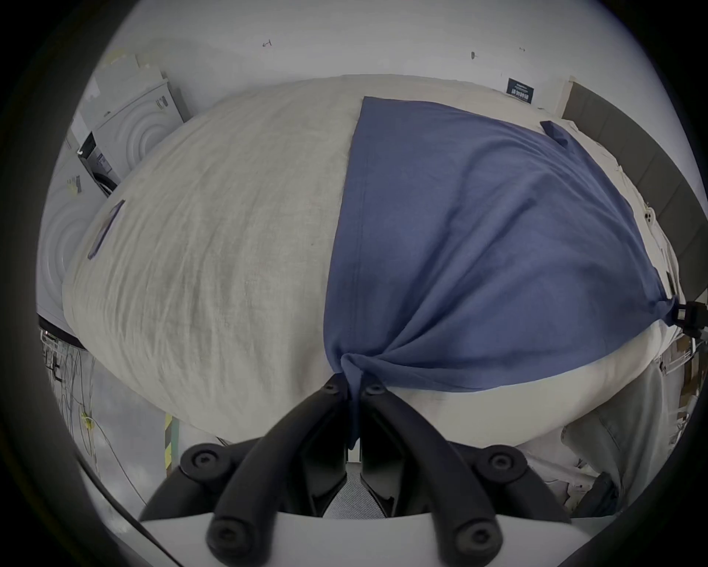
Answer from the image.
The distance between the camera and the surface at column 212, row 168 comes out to 229 mm.
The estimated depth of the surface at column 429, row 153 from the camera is 194 mm.
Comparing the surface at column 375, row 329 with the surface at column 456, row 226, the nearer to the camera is the surface at column 375, row 329.
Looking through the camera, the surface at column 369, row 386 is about 90 mm away.
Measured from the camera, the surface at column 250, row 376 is 117 mm away.
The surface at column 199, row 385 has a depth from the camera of 115 mm.
